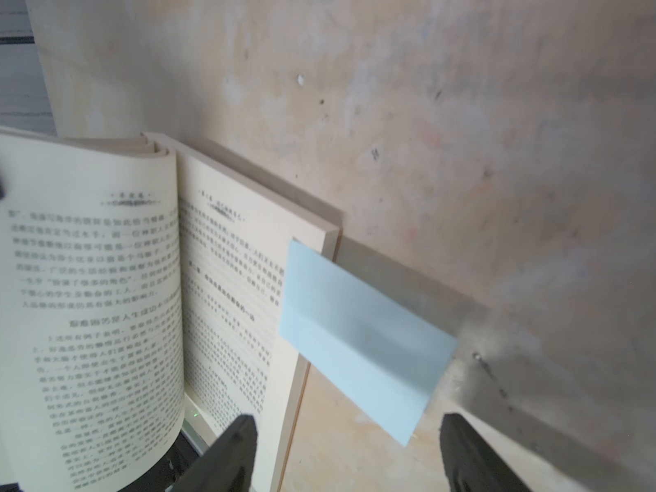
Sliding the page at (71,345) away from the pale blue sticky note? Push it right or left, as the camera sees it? Left
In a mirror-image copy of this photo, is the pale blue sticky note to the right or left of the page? Left
